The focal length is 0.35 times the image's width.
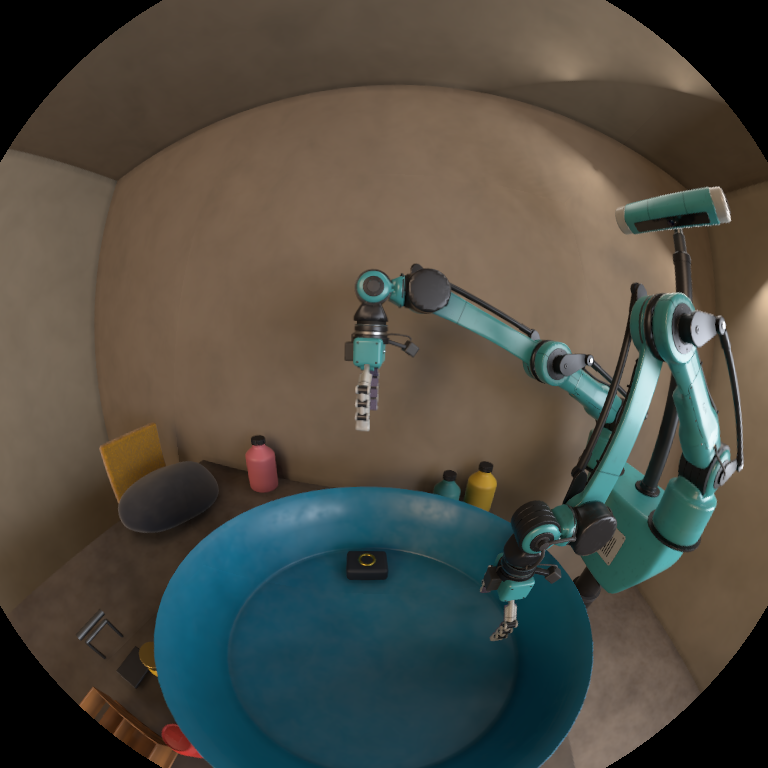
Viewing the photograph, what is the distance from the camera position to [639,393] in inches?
10.40

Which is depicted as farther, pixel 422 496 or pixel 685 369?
pixel 422 496

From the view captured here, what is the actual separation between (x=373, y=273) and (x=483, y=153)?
29.52 inches

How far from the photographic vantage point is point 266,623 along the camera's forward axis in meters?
0.36

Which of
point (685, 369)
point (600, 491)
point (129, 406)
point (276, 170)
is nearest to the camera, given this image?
point (685, 369)

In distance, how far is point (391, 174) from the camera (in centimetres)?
70.2

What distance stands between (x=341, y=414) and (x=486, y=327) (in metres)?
0.55

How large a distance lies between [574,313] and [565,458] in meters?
0.54

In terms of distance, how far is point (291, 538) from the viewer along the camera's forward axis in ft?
1.85

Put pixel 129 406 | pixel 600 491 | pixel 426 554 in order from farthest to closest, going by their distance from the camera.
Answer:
pixel 129 406
pixel 426 554
pixel 600 491

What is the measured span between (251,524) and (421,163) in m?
1.16

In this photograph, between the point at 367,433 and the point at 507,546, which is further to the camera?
the point at 367,433

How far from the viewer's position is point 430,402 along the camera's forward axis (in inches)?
33.28

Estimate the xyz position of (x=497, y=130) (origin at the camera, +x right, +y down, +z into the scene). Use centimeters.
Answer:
(42.7, -95.4, 61.4)

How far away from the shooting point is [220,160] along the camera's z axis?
712 millimetres

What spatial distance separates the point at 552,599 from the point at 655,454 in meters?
0.46

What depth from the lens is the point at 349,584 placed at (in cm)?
50.7

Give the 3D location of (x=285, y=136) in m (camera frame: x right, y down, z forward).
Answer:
(-0.390, -0.980, 0.682)

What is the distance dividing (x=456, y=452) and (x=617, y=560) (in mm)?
634

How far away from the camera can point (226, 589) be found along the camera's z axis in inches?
14.65

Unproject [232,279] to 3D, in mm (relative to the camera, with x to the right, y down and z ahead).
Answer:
(-554, -382, 818)

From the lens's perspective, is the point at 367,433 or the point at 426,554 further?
the point at 367,433

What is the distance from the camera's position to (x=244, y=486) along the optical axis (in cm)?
86.3
